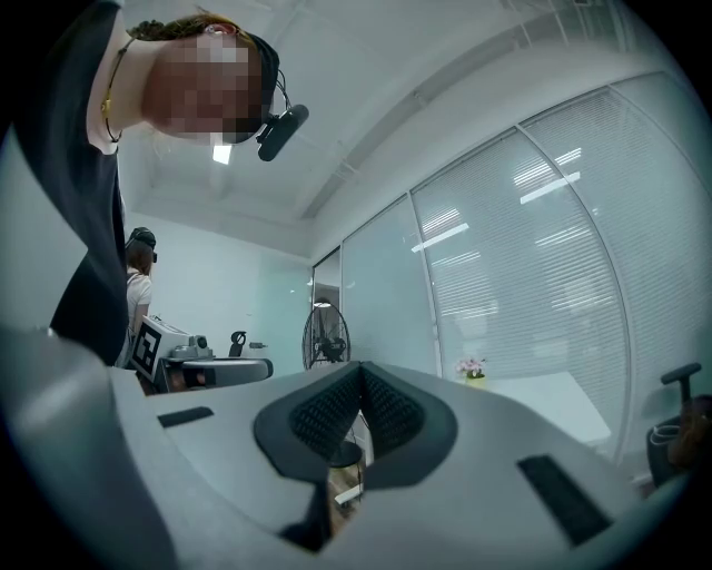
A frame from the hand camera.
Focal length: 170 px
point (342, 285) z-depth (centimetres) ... 192.4
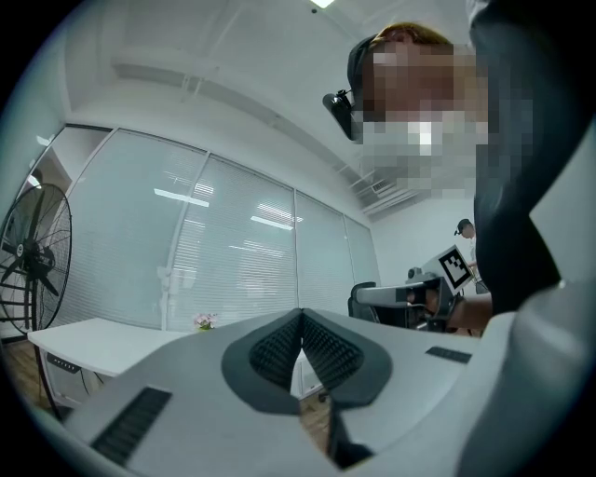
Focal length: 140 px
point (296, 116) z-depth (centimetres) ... 157.3
